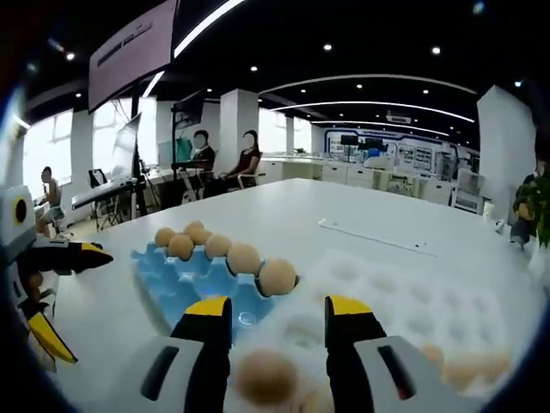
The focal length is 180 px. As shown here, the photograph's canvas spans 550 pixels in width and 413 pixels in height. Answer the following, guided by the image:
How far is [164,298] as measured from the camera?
150mm

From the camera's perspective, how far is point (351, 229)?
1.327 feet

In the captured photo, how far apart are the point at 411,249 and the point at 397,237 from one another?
6.1cm

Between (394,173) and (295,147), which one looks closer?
(394,173)

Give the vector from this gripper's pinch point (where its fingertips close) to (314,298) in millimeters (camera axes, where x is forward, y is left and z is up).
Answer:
(38, -26, -31)

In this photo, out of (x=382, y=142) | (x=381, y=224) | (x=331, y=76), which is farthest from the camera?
(x=382, y=142)

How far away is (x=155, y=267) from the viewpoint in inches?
8.39

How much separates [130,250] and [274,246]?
308mm

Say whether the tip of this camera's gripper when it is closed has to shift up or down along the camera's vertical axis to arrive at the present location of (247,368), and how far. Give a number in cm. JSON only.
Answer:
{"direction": "down", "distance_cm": 5.4}

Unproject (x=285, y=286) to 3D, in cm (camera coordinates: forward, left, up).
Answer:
(18.2, -0.8, -7.8)

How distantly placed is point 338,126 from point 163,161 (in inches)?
236.84

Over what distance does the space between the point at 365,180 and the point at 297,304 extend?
8.432ft

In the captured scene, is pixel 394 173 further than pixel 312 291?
Yes

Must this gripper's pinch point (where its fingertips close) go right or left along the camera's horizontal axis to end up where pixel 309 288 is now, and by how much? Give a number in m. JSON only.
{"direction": "right", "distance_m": 0.023}

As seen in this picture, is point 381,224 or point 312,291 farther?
point 381,224

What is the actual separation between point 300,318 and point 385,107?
21.706 ft

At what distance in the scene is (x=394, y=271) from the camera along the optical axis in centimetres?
19.3

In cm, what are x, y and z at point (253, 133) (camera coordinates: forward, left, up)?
(242.1, 34.4, 115.0)

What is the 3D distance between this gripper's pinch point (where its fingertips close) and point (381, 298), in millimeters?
109

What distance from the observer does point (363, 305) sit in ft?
0.284

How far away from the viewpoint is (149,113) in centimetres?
312.0

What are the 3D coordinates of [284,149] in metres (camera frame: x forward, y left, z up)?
(6.211, -0.222, 2.302)

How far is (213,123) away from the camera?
14.980ft

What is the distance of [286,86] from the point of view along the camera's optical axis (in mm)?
3721

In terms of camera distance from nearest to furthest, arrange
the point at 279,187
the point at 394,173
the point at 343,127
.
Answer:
the point at 279,187 → the point at 394,173 → the point at 343,127

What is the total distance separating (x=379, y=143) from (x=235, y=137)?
13.723ft

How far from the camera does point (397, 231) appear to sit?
38.0cm
